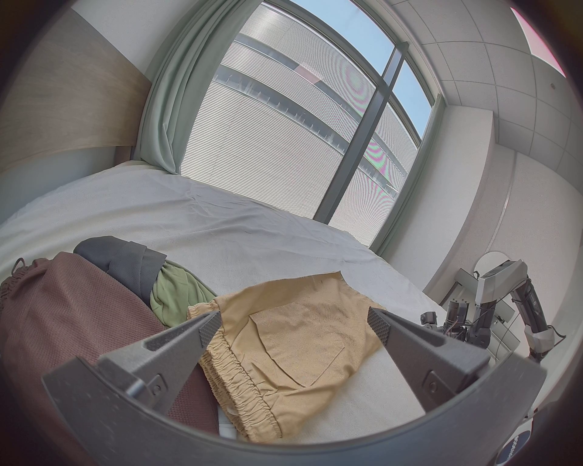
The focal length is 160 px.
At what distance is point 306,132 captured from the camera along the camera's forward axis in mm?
1144

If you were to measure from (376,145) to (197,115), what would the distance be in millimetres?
1646

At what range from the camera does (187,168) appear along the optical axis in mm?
879

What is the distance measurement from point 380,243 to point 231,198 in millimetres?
1903

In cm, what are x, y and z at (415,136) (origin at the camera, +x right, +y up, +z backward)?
(175.7, 137.8, -162.8)

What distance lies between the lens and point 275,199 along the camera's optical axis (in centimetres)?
130.1

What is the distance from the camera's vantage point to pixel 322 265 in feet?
1.89

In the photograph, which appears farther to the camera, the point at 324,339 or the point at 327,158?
the point at 327,158

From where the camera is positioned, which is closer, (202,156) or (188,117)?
(188,117)

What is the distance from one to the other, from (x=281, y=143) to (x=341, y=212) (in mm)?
904

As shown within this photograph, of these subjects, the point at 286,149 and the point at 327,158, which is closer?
the point at 286,149

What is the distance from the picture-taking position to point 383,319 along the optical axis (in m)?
0.07

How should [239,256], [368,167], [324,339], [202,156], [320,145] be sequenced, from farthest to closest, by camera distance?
[368,167] > [320,145] > [202,156] > [239,256] > [324,339]

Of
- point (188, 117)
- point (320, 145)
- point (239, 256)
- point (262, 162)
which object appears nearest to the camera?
point (239, 256)

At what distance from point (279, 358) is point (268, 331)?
0.132 ft

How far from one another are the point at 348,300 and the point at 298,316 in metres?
0.19

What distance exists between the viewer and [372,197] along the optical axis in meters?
1.69

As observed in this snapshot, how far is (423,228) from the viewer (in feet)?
5.31

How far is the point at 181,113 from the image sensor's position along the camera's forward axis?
0.63m

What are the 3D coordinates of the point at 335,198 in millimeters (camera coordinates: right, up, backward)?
(416, 330, -1448)

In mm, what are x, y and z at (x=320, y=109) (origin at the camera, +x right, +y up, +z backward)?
(241, 1039, -1093)

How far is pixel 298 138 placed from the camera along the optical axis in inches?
44.91

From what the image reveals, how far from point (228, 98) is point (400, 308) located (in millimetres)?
1473
